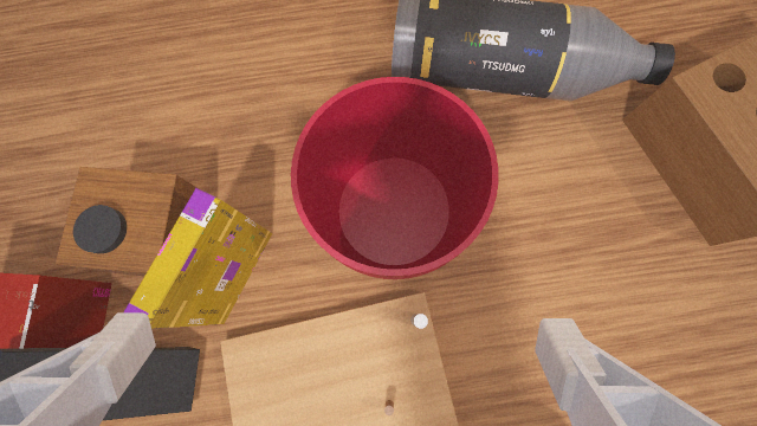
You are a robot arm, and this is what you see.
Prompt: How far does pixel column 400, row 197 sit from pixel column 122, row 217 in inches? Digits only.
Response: 7.7

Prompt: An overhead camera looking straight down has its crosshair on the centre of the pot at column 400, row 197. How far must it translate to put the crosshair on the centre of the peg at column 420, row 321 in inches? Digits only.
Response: 3.4

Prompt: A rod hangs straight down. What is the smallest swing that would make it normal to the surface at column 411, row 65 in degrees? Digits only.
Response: 70

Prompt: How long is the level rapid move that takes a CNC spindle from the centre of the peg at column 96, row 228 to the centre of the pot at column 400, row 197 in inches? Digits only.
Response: 7.5

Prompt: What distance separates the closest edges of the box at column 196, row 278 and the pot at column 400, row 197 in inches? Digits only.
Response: 1.5

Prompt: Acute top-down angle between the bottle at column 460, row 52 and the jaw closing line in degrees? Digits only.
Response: 8

